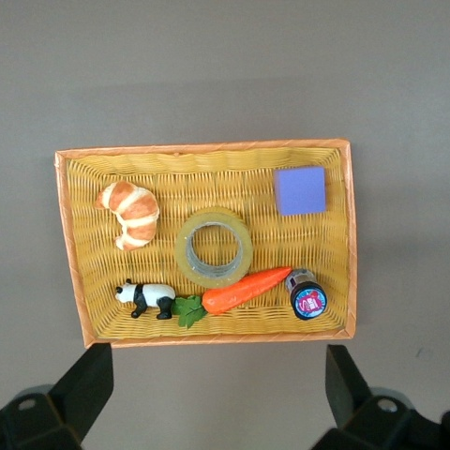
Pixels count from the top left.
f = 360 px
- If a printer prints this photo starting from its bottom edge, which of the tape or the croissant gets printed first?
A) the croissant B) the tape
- B
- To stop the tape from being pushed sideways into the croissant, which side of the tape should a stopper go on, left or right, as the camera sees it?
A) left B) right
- A
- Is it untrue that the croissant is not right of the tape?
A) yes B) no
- B
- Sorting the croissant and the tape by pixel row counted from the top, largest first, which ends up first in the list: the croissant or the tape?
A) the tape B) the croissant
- A
